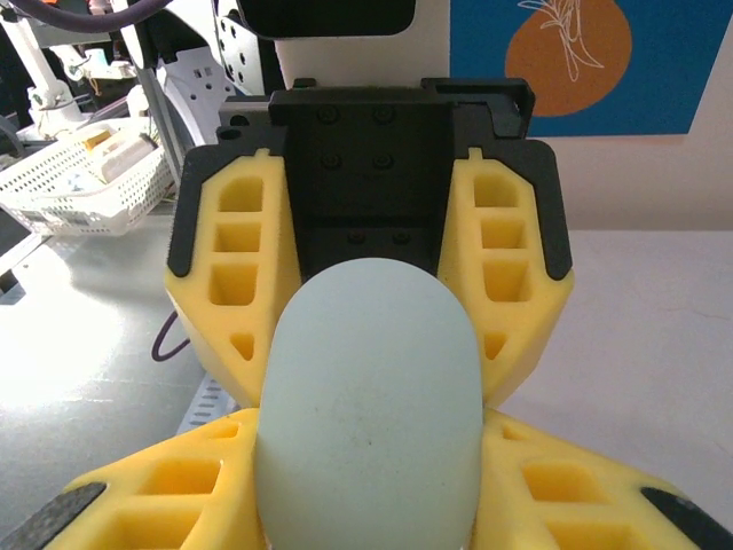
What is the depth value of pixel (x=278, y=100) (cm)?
About 12.5 cm.
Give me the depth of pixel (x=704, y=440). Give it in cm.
Roughly 41.0 cm from the viewpoint.
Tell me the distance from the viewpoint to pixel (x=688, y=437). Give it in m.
Around 0.413 m.
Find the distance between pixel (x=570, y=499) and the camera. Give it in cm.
Looks like 6.4 cm.
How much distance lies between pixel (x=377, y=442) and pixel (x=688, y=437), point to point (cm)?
I get 46.9 cm.
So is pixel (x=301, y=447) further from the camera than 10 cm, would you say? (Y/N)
N.
